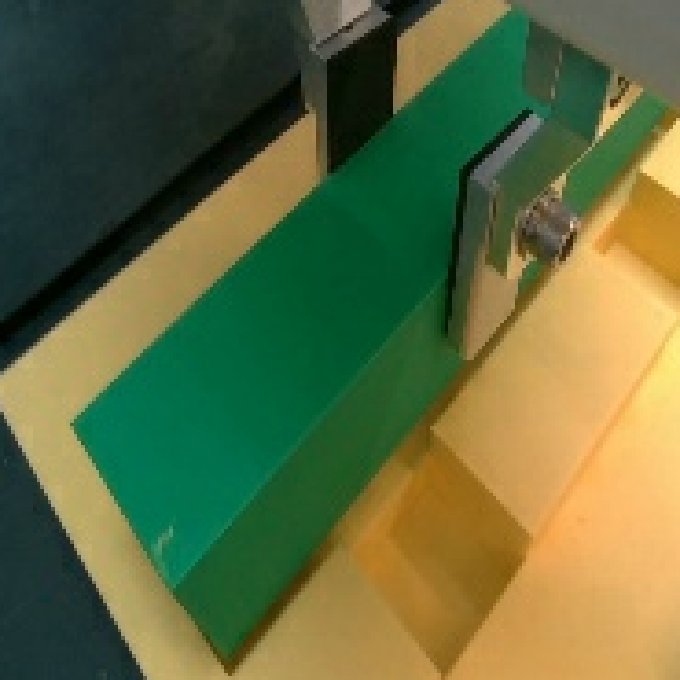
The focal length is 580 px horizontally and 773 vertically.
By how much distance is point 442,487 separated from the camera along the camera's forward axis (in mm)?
160

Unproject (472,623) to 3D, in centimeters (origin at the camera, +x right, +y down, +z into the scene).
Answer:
(3.6, 5.7, 15.0)

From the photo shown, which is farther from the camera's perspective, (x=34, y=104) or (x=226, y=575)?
(x=34, y=104)

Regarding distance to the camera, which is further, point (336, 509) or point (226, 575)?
point (336, 509)

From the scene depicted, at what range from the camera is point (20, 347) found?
0.811 feet

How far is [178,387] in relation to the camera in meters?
0.116

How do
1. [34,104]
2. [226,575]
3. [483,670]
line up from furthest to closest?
[34,104] > [483,670] > [226,575]

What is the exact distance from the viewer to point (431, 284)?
12.4 cm

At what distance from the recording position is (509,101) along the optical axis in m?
0.149

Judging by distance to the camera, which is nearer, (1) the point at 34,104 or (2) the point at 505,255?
(2) the point at 505,255

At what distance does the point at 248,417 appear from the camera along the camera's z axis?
0.368 ft

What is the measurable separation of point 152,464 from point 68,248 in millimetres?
175

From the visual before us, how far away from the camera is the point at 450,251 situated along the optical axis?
0.416 feet

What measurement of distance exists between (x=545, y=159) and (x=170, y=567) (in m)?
0.088

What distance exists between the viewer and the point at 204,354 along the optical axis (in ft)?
0.390

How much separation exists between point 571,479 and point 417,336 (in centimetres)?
5.1

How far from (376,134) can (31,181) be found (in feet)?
0.566

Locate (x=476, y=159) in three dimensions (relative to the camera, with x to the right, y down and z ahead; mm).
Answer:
(26, -26, 109)

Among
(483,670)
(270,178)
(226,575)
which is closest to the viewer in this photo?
(226,575)

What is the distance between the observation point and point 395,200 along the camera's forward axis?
0.135 meters

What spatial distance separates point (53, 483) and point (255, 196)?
9.0 centimetres

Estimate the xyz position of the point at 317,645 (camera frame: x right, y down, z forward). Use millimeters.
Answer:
(-5, 52, 128)

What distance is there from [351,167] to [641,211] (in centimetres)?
11.2
